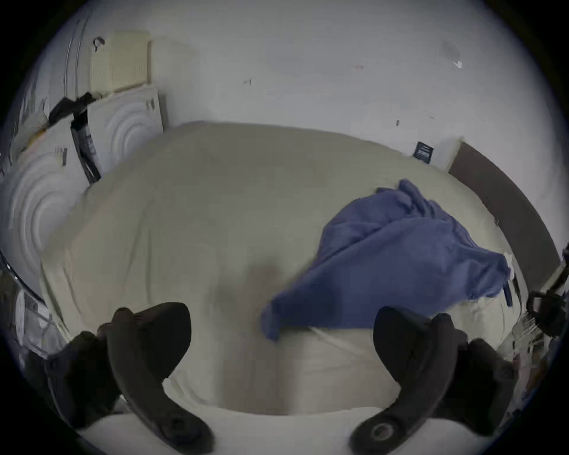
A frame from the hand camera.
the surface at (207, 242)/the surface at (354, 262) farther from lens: The surface at (207, 242)
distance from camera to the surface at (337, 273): 184 mm
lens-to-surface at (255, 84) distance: 751 mm
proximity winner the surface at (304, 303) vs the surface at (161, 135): The surface at (304, 303)
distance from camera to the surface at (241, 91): 787 mm
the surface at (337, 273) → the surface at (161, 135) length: 1099 mm
